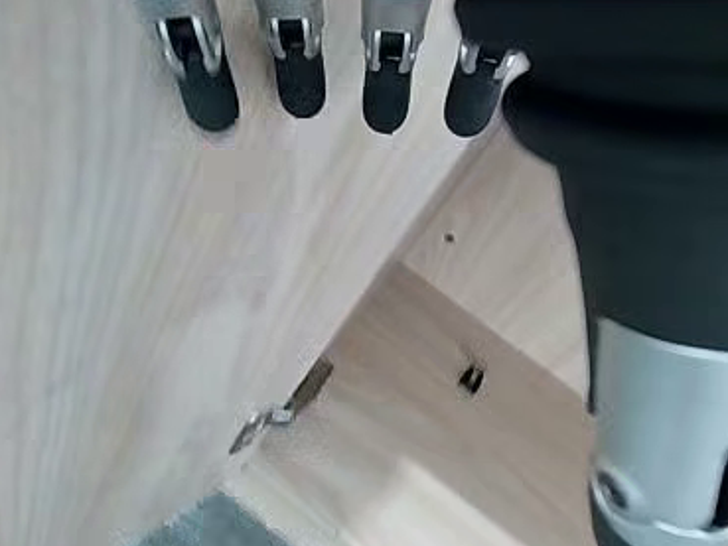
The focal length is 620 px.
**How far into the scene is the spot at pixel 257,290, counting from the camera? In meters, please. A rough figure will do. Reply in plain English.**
In camera coordinates, the spot at pixel 257,290 has a depth of 0.27 m.

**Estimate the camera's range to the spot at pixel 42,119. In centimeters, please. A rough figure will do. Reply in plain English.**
Along the camera's viewing axis, the spot at pixel 42,119 is 13 cm out.

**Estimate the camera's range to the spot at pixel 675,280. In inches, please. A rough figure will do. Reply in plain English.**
The spot at pixel 675,280 lies at roughly 3 in from the camera.

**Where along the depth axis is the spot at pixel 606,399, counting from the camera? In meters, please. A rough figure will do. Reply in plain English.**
Seen from the camera, the spot at pixel 606,399 lies at a depth of 0.08 m.

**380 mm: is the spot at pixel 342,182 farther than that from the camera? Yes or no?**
no

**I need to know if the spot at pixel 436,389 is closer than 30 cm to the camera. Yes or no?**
no

